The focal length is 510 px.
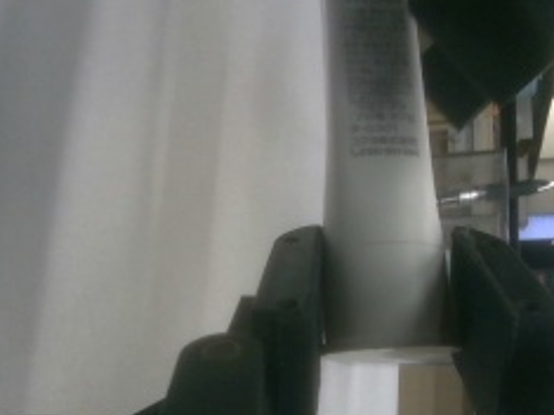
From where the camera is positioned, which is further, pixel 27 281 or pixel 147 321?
pixel 147 321

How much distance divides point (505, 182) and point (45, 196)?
0.809 feet

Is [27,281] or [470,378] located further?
[27,281]

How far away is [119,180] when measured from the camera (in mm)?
141

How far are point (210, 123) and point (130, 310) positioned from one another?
72 millimetres

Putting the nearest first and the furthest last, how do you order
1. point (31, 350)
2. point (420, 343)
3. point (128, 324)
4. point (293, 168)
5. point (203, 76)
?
point (420, 343), point (31, 350), point (128, 324), point (203, 76), point (293, 168)

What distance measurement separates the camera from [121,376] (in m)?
0.137

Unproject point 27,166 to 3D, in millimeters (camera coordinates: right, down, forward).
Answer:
(-52, -8, 116)

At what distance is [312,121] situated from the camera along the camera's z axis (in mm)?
276

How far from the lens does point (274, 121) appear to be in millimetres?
232

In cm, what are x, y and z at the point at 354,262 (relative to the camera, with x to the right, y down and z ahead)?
(1.3, 0.9, 8.0)

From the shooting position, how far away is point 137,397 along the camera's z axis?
0.467 ft

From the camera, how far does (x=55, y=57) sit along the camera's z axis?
4.86 inches

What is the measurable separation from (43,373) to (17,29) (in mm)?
73

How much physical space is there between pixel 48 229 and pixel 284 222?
0.131 metres

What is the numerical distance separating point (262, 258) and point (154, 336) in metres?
0.075

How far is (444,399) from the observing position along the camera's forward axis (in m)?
1.479

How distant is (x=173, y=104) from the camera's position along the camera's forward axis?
16.4 cm

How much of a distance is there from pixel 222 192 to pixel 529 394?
139 mm

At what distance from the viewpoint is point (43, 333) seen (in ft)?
0.382

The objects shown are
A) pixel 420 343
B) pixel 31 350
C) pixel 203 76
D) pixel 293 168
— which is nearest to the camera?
pixel 420 343

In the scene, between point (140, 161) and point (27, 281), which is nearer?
point (27, 281)

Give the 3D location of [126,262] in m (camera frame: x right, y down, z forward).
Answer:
(-0.040, 0.015, 0.142)
